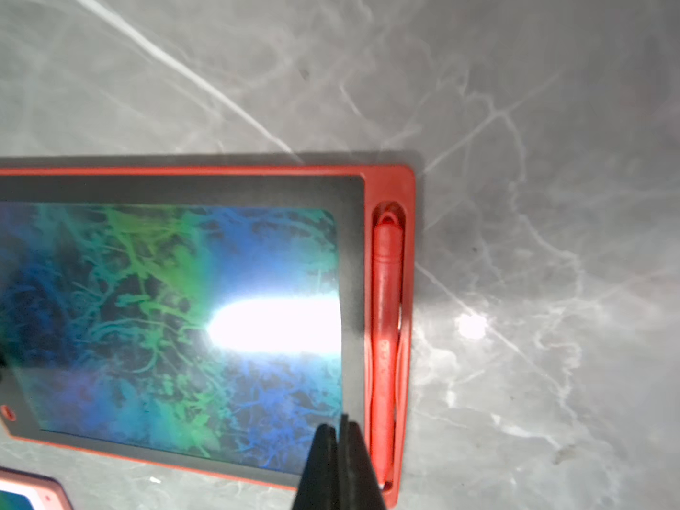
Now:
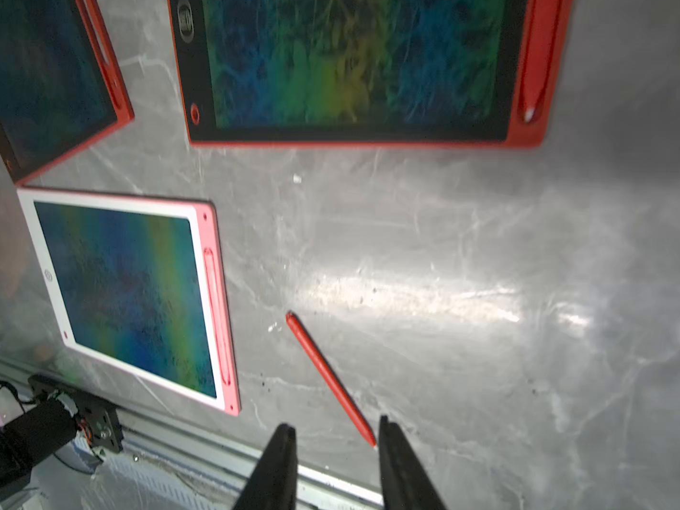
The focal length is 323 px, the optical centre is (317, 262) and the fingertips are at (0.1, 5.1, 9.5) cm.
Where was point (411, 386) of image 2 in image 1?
out of view
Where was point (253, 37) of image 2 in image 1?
[64, 362]
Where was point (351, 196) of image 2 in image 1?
[219, 503]
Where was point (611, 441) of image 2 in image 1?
out of view
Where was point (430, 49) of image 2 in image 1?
[275, 419]
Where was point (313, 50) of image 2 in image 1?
[144, 391]
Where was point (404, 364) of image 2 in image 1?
out of view
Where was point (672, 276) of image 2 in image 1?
out of view
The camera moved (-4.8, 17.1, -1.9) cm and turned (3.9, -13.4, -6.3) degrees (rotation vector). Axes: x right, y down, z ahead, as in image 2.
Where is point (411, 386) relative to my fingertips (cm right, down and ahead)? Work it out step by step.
In image 1: out of view, so can't triangulate
Depth by eye ≈ 21.8 cm
Right of the camera ≈ 6.3 cm
Down from the camera ≈ 7.9 cm
From the fingertips = (right, down, depth) - fingertips = (6.3, 7.9, 21.8) - (0.1, 5.1, 9.5) = (6.2, 2.8, 12.3) cm
Would the fingertips close on that exact spot? no
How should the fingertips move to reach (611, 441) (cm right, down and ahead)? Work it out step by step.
In image 1: out of view, so can't triangulate
Depth by eye ≈ 17.4 cm
Right of the camera ≈ 15.9 cm
Down from the camera ≈ 9.1 cm
From the fingertips = (right, down, depth) - fingertips = (15.9, 9.1, 17.4) - (0.1, 5.1, 9.5) = (15.8, 4.0, 7.9) cm
Would the fingertips close on that exact spot? no
